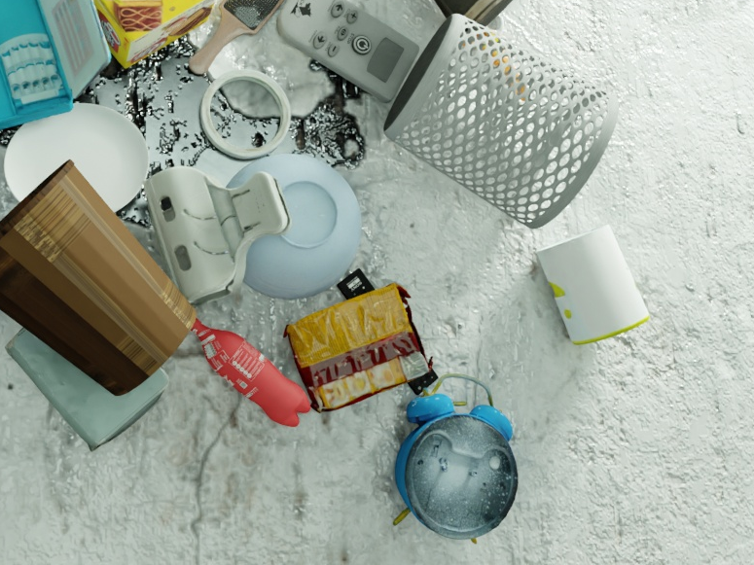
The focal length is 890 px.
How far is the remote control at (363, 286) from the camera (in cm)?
91.4
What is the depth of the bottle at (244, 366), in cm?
85.7
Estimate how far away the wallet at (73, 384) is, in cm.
82.1
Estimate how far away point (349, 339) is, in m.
0.86
